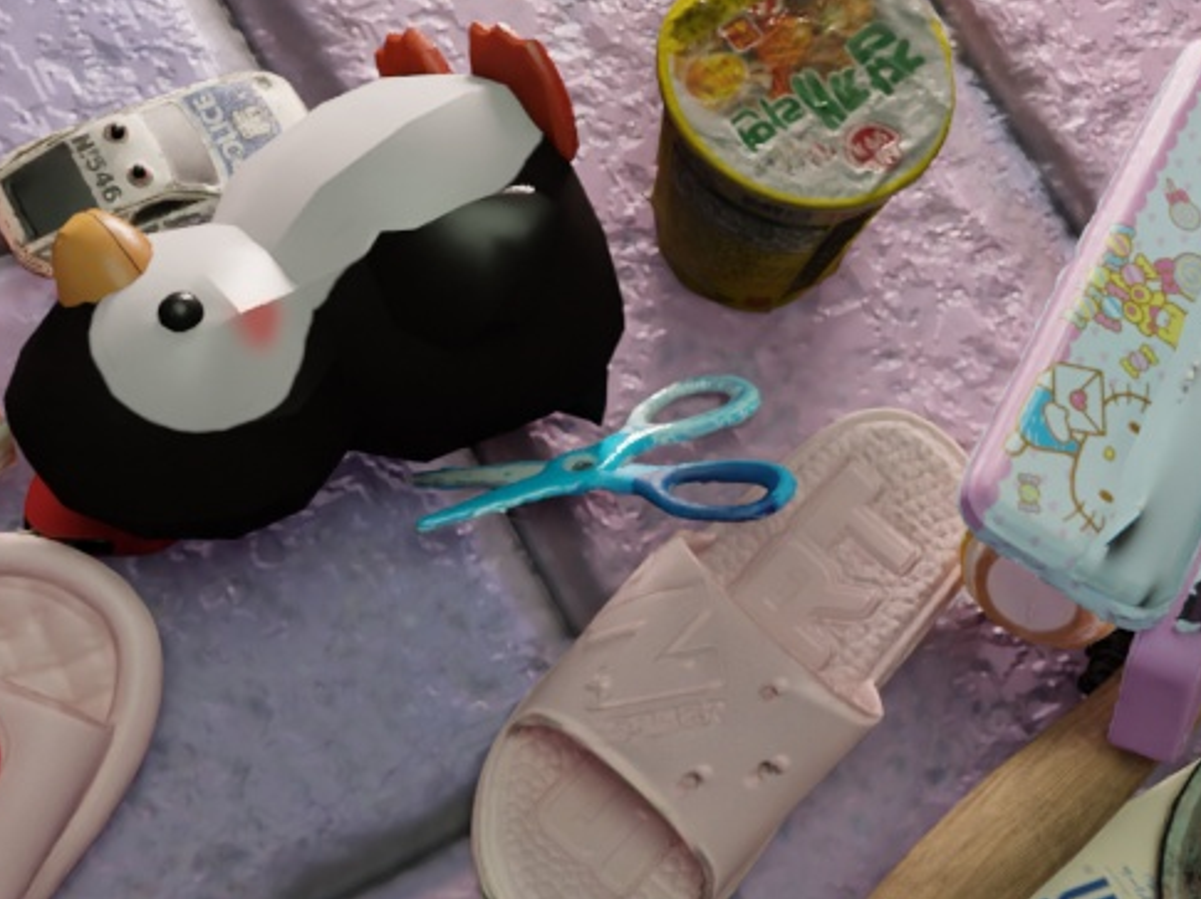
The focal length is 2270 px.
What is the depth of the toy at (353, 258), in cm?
71.1
